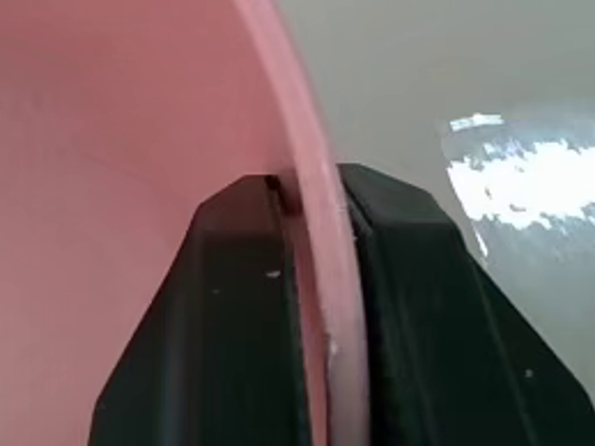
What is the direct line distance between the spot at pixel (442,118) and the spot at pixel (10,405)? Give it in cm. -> 7.7 centimeters
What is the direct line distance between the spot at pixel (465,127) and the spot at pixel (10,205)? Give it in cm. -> 7.0 centimeters
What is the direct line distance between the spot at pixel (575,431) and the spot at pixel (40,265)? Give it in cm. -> 7.8 centimeters
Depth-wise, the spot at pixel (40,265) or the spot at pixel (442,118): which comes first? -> the spot at pixel (40,265)
